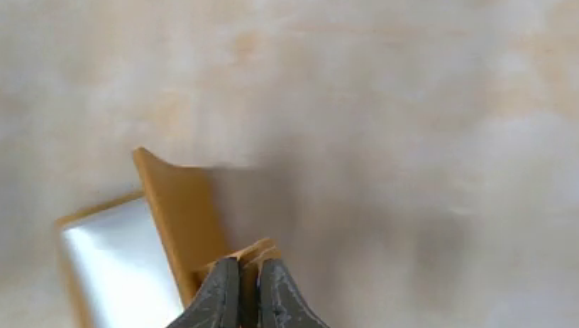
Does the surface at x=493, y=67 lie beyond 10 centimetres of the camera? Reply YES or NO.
YES
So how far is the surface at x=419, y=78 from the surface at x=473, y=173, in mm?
roughly 40 millimetres
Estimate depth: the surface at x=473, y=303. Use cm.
roughly 21.9 centimetres
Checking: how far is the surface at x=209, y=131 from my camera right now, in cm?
roughly 26.6 centimetres
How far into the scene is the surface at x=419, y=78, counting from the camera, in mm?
roughly 229 millimetres
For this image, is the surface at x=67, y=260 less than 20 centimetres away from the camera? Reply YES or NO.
NO
